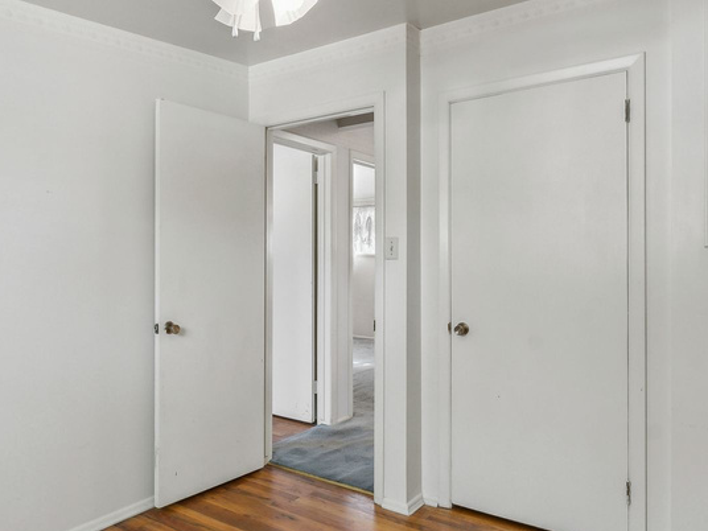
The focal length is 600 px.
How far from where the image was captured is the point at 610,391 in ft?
8.94

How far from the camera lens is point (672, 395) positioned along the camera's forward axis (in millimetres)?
2489

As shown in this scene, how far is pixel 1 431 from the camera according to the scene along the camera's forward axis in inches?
94.2

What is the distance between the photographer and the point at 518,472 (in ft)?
9.69

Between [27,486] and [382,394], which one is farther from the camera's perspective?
[382,394]

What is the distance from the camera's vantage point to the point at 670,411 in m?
2.56

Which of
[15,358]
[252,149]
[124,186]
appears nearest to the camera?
[15,358]

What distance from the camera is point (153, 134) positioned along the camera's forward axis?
3.04m

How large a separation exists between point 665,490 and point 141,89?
2994mm

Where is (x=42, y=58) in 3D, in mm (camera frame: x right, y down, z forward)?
(-1406, -932, 2544)

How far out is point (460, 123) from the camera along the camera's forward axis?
307 cm

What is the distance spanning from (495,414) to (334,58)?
2.01m

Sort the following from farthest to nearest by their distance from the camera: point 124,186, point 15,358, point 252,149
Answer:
1. point 252,149
2. point 124,186
3. point 15,358

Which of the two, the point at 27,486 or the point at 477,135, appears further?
the point at 477,135

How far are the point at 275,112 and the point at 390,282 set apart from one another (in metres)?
1.26

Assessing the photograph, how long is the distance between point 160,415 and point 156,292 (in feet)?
2.03

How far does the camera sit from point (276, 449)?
13.0 feet

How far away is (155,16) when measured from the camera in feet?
8.95

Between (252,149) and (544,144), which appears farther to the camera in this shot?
(252,149)

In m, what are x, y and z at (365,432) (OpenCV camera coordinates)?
(0.06, 1.20, 4.36)

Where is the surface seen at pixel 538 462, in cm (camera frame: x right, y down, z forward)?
(82, 91, 290)

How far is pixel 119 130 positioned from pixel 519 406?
7.69 ft

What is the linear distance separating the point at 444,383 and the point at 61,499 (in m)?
1.92
